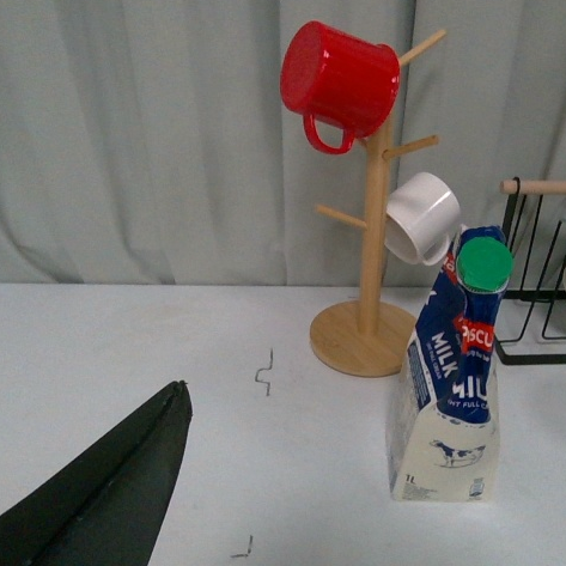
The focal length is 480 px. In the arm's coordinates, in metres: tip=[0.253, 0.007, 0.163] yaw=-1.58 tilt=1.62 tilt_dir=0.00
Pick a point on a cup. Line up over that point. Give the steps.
Cup: at (339, 80)
Spot straight below the gripper: below the image
Offset right in the image ≈ -0.006 m
Offset up in the image ≈ 0.293 m
Image right, in the arm's axes = (cos(yaw), sin(yaw)) = (cos(-1.58), sin(-1.58)) = (-0.009, -1.000)
Image up, in the arm's axes = (-sin(yaw), cos(yaw)) = (1.000, -0.009)
Move = offset right × image right + offset up × image up = -0.006 × (-0.009, -1.000) + 0.293 × (1.000, -0.009) = (0.293, 0.003) m
New position = tip + move = (0.253, 0.007) + (0.293, 0.003) = (0.546, 0.010) m
Distance to move = √(0.293² + 0.003²) = 0.293 m
Lined up to begin with (within 0.02 m)? 0.293 ≥ 0.02, so no
